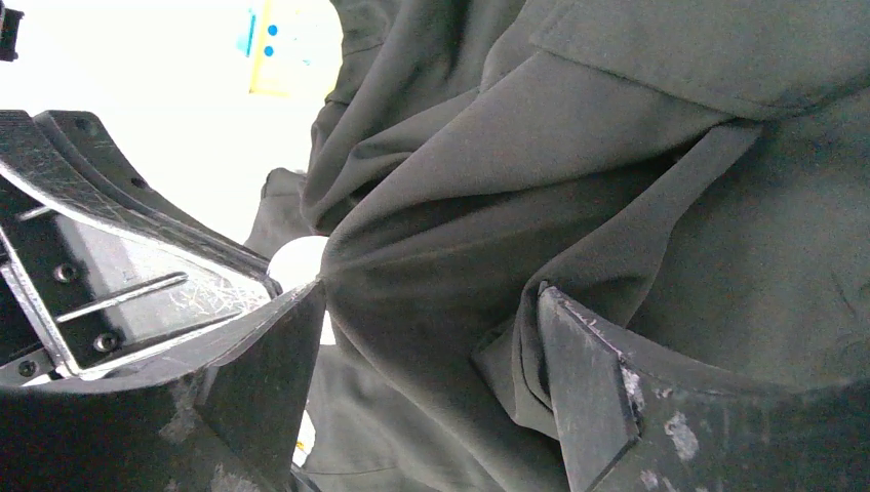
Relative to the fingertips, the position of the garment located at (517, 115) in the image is higher.
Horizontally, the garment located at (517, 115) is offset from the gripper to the right.
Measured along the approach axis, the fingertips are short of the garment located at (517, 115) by 54 millimetres.
